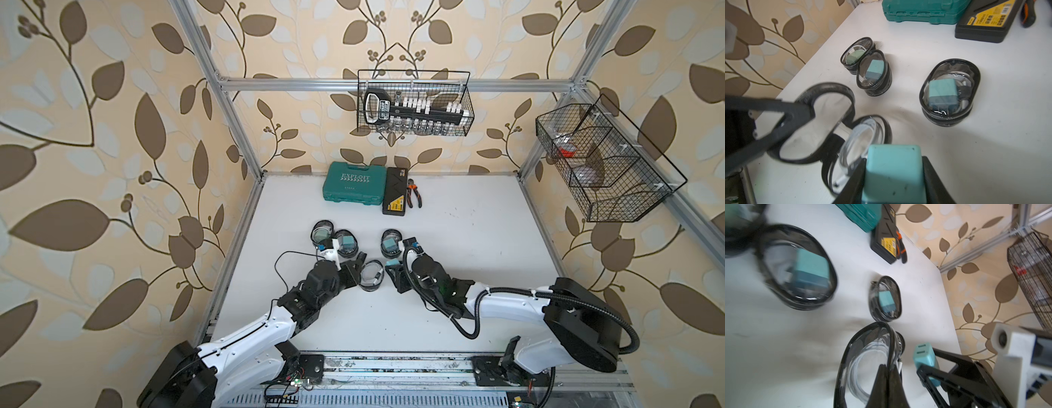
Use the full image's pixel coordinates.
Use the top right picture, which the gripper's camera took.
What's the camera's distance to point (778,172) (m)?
0.256 meters.
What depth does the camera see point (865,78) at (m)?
0.251 meters.
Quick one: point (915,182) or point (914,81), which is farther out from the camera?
Point (914,81).
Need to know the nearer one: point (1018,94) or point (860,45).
Point (1018,94).
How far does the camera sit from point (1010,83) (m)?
0.179 meters.
